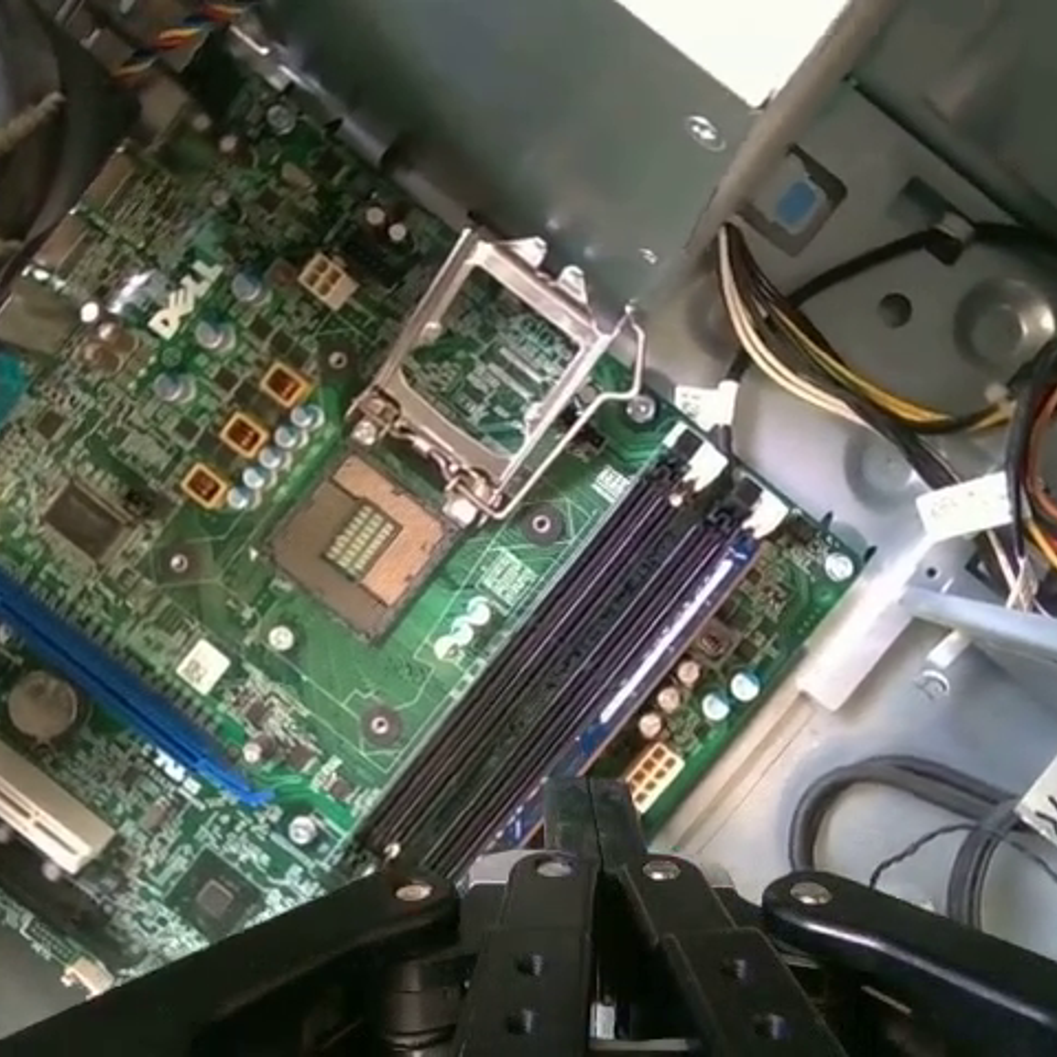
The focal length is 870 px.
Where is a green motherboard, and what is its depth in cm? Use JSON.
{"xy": [177, 485], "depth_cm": 25.3}
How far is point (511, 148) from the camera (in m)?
0.183
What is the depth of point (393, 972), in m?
0.102
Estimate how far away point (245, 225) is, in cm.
25.0
